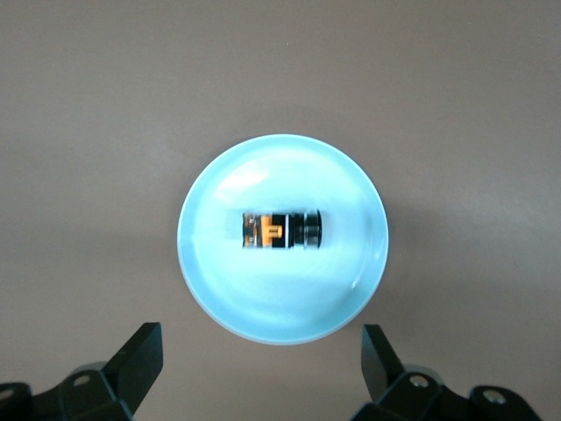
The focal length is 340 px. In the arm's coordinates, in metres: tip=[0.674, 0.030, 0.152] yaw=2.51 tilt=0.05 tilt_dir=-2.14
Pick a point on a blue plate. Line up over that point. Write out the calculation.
Blue plate: pixel (273, 296)
Spot straight below the gripper: (273, 276)
Gap right in the image ≈ 0.001 m
Gap up in the image ≈ -0.018 m
Image right, in the arm's axes = (cos(yaw), sin(yaw)) = (cos(2.51), sin(2.51)) = (-0.807, 0.590)
Image up, in the arm's axes = (-sin(yaw), cos(yaw)) = (-0.590, -0.807)
Move = gap right · image right + gap up · image up = 0.001 · (-0.807, 0.590) + (-0.018) · (-0.590, -0.807) = (0.010, 0.015) m
New position = tip + move = (0.674, 0.030) + (0.010, 0.015) = (0.684, 0.045) m
Distance to move = √(0.010² + 0.015²) = 0.018 m
Already lined up (within 0.02 m)? 0.018 < 0.02, so yes
